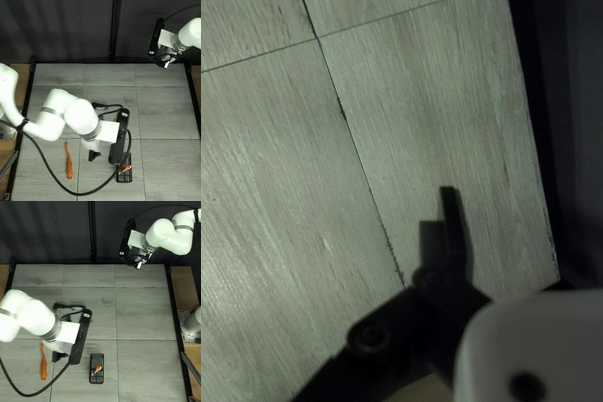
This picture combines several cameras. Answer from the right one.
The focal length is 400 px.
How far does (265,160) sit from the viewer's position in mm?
318

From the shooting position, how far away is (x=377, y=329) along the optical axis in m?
0.099

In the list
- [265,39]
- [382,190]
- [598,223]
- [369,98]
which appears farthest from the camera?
[598,223]

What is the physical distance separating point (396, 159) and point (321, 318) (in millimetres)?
161

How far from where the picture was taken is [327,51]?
0.306 m

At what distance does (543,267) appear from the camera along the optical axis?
0.427 m

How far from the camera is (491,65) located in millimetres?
344

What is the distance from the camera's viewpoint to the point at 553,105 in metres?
0.374

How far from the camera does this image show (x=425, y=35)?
32.1 cm

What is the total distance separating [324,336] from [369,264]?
0.081 metres

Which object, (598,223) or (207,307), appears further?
(598,223)

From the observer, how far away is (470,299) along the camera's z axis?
9.9cm

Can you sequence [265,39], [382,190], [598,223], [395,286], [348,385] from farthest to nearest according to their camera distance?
[598,223]
[395,286]
[382,190]
[265,39]
[348,385]

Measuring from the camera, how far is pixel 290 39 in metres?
0.297

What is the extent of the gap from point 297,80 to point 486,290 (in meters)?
0.270

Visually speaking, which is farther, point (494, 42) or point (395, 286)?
point (395, 286)

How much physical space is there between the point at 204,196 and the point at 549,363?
0.994ft

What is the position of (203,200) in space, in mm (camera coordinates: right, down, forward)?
(-152, 0, 315)

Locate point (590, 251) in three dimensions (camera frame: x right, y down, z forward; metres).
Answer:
(0.211, 0.056, 0.444)

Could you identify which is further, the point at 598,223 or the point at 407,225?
the point at 598,223

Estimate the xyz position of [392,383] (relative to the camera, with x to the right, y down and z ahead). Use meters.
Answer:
(-0.002, 0.045, 0.100)

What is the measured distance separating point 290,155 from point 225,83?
69 millimetres

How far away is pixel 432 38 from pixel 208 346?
1.053ft
